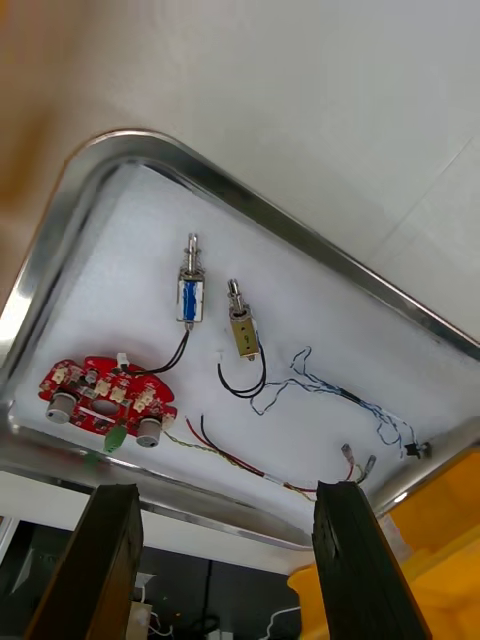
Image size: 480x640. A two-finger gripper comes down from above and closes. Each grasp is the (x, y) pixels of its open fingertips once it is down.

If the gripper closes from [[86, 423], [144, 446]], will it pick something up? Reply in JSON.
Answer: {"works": true}

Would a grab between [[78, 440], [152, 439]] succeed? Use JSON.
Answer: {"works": false, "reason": "blocked"}

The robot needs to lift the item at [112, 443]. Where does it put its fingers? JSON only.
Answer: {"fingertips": [[98, 426], [132, 445]]}

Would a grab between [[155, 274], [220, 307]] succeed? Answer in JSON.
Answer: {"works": true}

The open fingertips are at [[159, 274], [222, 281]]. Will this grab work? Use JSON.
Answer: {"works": true}

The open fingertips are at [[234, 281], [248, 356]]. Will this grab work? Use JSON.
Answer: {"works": true}

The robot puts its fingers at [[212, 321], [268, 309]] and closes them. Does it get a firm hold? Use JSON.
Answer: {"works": true}

